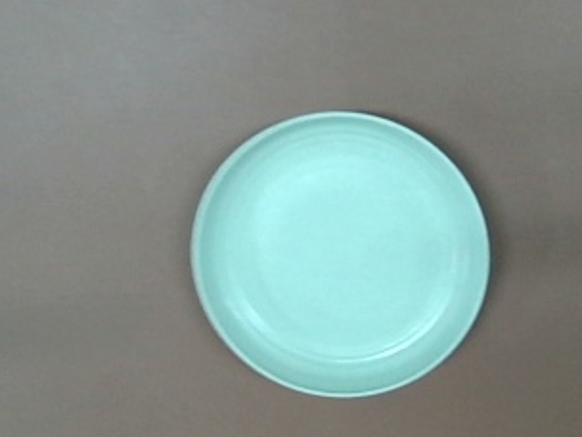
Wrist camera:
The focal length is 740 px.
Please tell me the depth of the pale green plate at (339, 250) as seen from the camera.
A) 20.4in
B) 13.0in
A) 20.4in
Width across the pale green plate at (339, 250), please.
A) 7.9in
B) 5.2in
A) 7.9in
